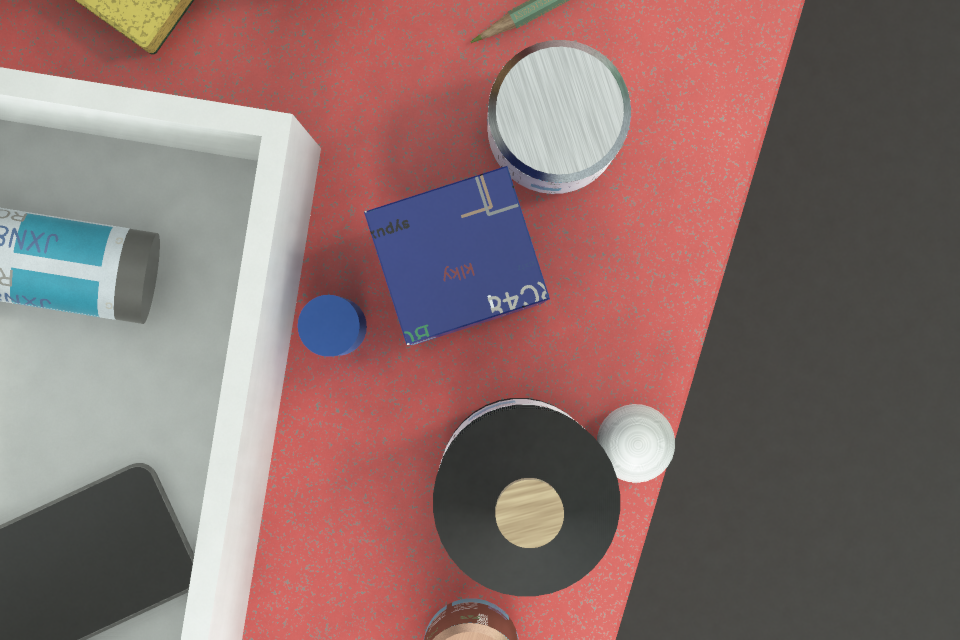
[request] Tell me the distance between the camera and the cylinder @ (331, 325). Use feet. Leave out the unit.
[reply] 4.5
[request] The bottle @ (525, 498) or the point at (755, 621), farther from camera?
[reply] point at (755, 621)
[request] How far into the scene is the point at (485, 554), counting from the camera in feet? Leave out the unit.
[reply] 3.9
